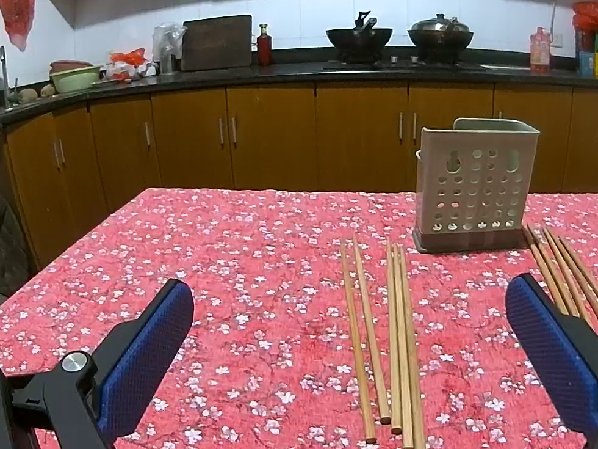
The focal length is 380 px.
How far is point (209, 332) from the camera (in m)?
0.286
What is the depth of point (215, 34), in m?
1.906
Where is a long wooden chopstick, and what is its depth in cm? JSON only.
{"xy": [349, 291], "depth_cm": 34.6}
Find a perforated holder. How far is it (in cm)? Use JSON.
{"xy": [474, 167], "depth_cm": 38.8}
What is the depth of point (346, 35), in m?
1.619
